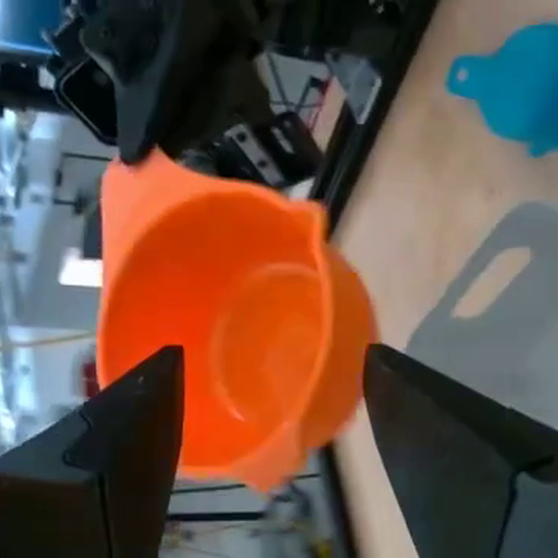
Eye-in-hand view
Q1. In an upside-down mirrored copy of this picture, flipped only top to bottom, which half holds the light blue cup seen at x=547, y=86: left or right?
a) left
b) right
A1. b

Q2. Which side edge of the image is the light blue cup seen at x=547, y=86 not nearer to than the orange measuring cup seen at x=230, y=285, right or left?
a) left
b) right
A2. a

